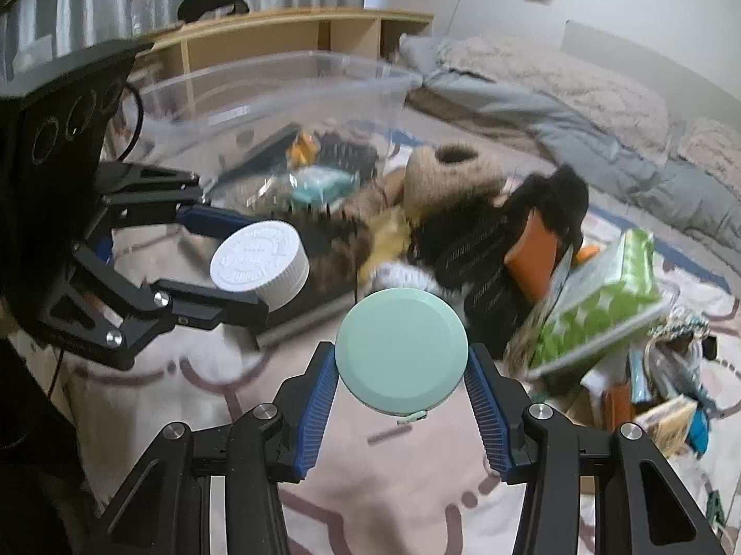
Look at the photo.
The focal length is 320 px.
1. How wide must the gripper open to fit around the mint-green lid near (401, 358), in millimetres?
47mm
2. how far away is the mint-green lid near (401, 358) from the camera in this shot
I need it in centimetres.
10.7cm
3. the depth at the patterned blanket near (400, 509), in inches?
7.0in
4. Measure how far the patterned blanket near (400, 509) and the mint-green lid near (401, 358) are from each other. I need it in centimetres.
15.4cm
